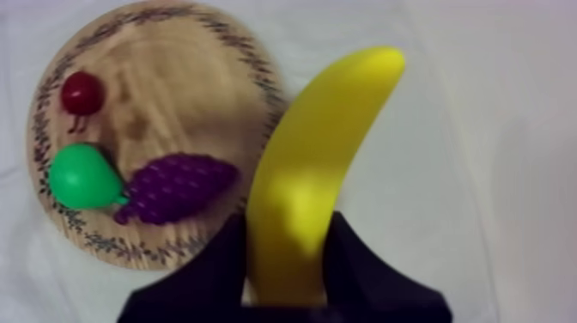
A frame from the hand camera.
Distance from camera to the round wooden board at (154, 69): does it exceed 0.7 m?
Nope
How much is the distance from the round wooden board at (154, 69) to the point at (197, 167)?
Approx. 0.130 m
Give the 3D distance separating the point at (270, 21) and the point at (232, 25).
Approx. 0.048 m
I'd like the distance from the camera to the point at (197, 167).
Approx. 0.300 m
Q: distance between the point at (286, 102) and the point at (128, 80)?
Approx. 0.179 m
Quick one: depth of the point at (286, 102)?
Approx. 0.355 m
